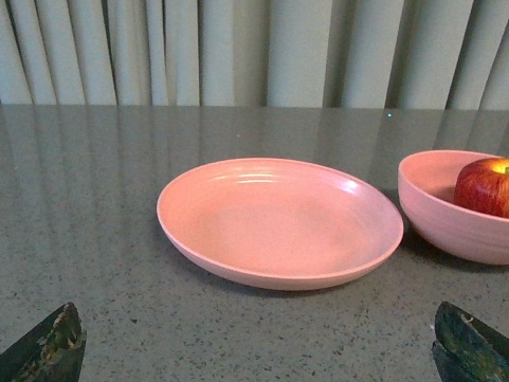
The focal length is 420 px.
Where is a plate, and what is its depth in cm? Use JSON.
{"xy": [278, 224], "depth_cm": 36.5}
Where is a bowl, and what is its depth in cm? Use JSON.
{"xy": [467, 229], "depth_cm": 28.8}
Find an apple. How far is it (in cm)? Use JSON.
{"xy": [507, 188], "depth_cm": 30.7}
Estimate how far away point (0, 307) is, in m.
0.278
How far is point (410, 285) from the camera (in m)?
0.306
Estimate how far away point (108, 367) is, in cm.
23.6
